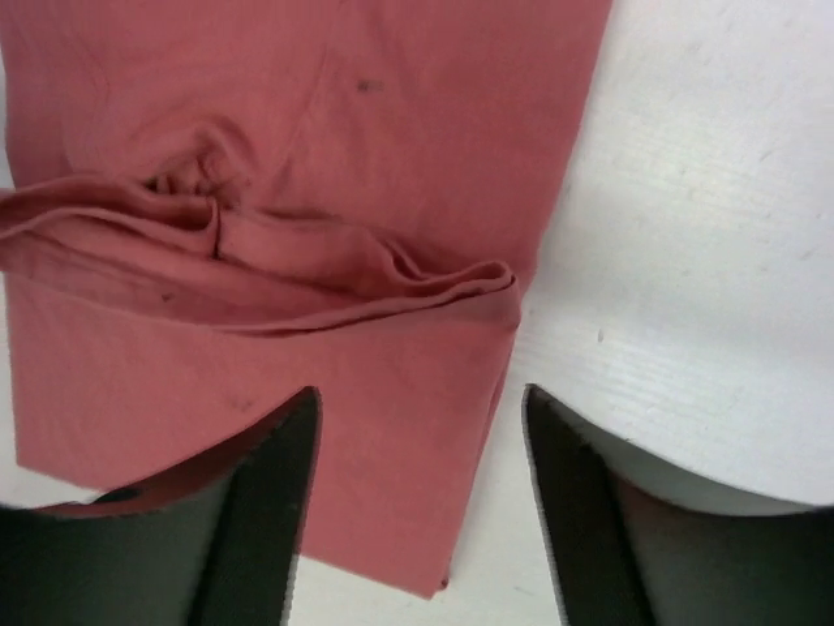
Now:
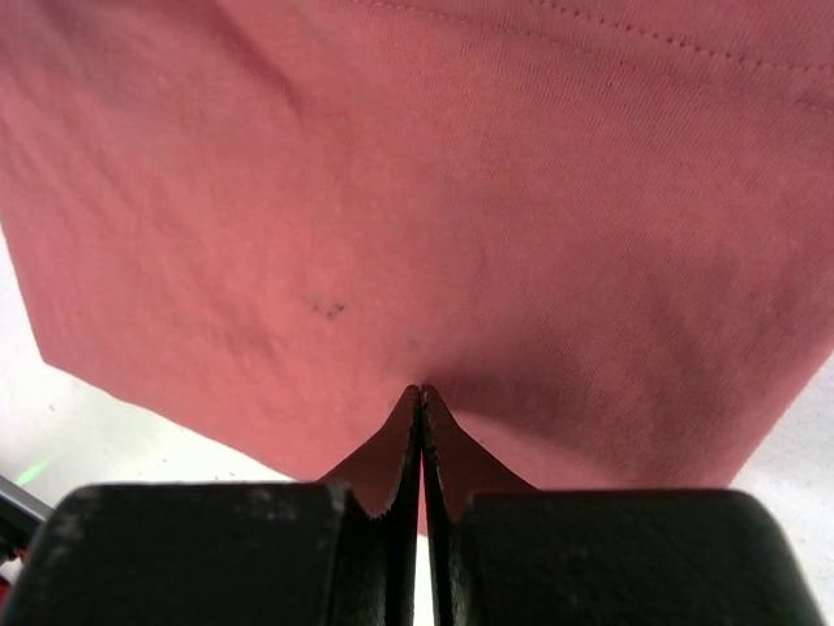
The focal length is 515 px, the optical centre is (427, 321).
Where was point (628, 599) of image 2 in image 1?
on the gripper
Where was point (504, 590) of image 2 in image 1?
on the gripper
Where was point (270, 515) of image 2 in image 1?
on the gripper
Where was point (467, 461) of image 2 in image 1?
on the gripper
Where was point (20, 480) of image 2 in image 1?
out of view
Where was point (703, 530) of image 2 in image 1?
on the gripper
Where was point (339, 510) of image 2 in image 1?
on the gripper
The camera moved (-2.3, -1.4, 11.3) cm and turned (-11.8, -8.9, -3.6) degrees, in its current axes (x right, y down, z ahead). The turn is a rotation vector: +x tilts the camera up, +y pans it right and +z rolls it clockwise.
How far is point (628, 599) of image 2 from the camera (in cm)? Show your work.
In image 1: it moves with the camera, so can't triangulate
Estimated depth ≈ 3.0 cm
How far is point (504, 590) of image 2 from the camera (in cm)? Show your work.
In image 1: it moves with the camera, so can't triangulate
Estimated depth ≈ 3.0 cm
